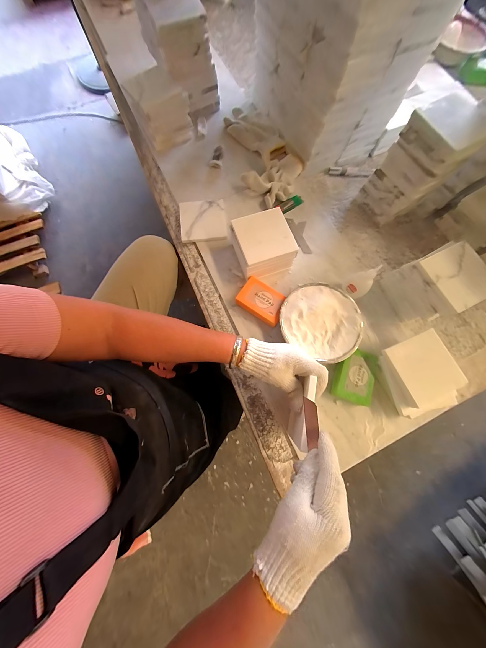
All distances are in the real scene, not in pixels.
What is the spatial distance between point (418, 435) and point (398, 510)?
1.258 feet

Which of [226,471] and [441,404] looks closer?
[441,404]

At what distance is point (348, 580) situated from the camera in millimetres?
1070

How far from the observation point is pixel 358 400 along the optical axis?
362 millimetres

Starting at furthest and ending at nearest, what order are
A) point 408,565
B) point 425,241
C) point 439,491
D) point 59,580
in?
point 439,491 > point 408,565 > point 425,241 > point 59,580

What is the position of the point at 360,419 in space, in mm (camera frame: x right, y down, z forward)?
(214, 174, 381)

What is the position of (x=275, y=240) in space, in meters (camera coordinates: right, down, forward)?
(0.060, -0.156, 0.389)

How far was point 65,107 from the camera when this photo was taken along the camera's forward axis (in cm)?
161.5

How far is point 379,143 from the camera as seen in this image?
52.6 centimetres

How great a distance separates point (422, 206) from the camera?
491 mm

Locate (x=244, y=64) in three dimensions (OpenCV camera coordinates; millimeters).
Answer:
(4, -793, 636)

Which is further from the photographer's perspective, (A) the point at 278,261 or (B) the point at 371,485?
(B) the point at 371,485

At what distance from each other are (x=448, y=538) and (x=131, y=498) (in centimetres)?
141.5

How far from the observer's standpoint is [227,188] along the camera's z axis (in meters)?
0.508

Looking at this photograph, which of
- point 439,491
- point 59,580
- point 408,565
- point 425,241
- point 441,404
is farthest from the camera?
point 439,491

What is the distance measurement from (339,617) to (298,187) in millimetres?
1851

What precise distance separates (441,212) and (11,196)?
2040mm

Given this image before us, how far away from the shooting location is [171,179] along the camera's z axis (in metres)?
0.521

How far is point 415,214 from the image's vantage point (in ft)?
1.659

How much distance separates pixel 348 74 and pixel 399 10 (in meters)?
0.077

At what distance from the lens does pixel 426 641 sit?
3.133 ft

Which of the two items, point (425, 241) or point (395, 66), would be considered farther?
point (425, 241)

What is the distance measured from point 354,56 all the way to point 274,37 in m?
0.215
